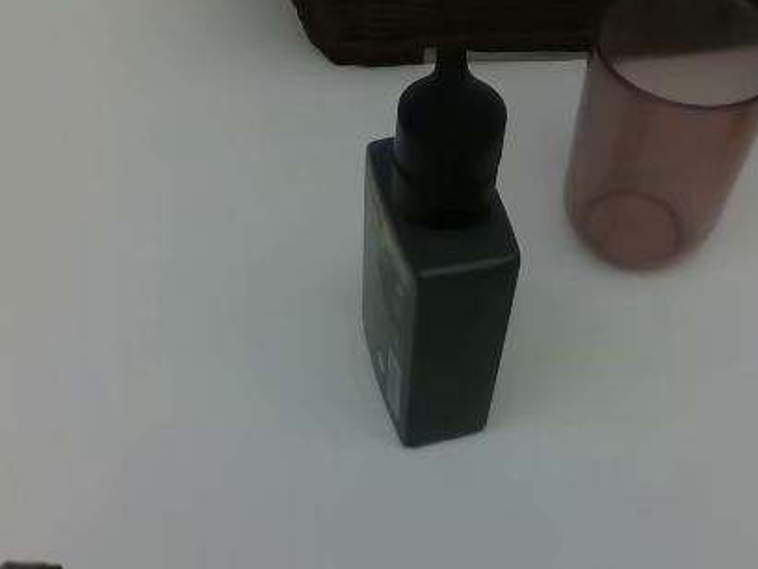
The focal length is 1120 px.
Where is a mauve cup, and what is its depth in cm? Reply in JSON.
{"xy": [686, 69], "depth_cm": 41.4}
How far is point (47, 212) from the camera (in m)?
0.470
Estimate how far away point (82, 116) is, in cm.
50.4
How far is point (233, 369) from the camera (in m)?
0.429
